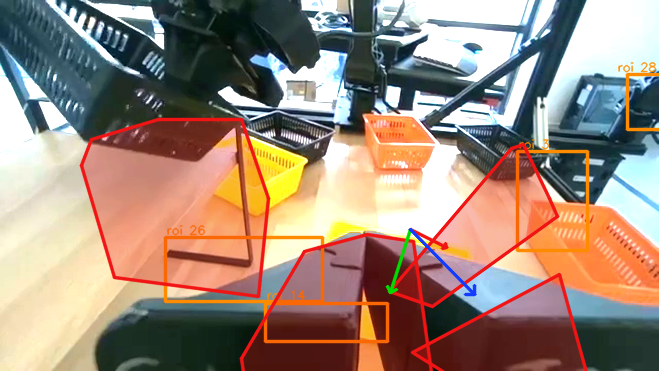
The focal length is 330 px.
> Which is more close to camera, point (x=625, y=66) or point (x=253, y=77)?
point (x=253, y=77)
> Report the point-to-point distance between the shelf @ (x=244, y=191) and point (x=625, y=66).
approximately 4211mm
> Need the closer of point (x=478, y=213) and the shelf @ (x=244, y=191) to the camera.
the shelf @ (x=244, y=191)
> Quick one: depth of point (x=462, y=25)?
approximately 3067mm
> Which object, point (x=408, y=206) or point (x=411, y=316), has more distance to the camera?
point (x=408, y=206)
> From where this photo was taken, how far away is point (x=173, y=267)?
approximately 392mm
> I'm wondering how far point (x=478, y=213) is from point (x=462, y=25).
approximately 3125mm
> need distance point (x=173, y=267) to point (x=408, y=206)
approximately 350mm
